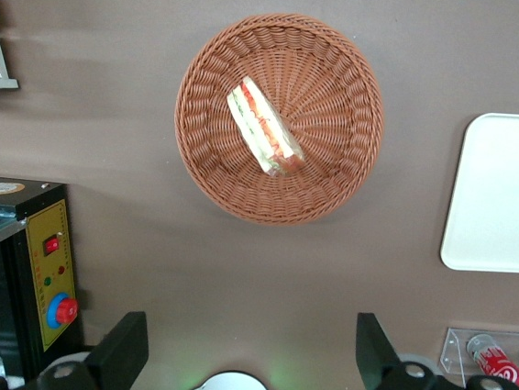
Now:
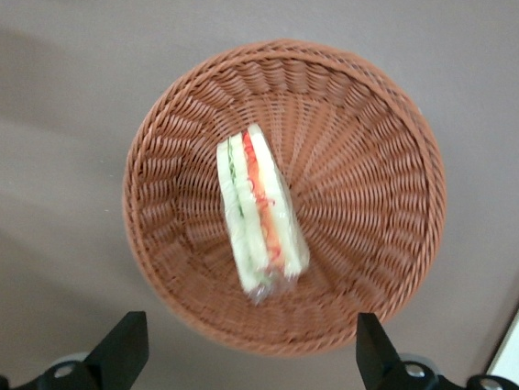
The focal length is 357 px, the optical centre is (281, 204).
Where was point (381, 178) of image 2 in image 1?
[339, 90]
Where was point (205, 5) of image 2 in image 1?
[194, 6]
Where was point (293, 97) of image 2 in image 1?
[267, 52]
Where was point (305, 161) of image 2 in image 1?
[285, 92]
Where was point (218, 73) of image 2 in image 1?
[215, 50]
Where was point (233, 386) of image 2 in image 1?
[280, 260]
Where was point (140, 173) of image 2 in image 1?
[185, 127]
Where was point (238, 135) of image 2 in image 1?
[238, 86]
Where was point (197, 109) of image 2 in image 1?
[208, 77]
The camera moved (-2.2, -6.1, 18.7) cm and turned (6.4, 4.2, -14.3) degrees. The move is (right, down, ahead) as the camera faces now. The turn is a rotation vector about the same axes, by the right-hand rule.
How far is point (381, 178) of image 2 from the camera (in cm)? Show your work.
Same point in image 1: (339, 90)
Lens distortion: small
Without the rotation = (339, 90) rotated by (-6.4, -4.2, 14.3) degrees = (332, 147)
Parallax in x = 332 - 381 = -49 px
Pixels from centre = 332 - 281 = 51 px
Depth = (focal length × move right - pixels from centre × move ahead) / parallax = (357 × (-2.2) - 51 × 18.7) / (-49) = (-785.4 - 953.7) / (-49) = -1739.1 / (-49) = 35.5 cm
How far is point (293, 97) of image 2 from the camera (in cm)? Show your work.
Same point in image 1: (267, 52)
Lens distortion: small
Without the rotation = (267, 52) rotated by (-6.4, -4.2, 14.3) degrees = (274, 95)
Parallax in x = 274 - 293 = -19 px
Pixels from centre = 274 - 281 = -7 px
Depth = (focal length × move right - pixels from centre × move ahead) / parallax = (357 × (-2.2) - (-7) × 18.7) / (-19) = (-785.4 - (-130.9)) / (-19) = -654.5 / (-19) = 34.4 cm
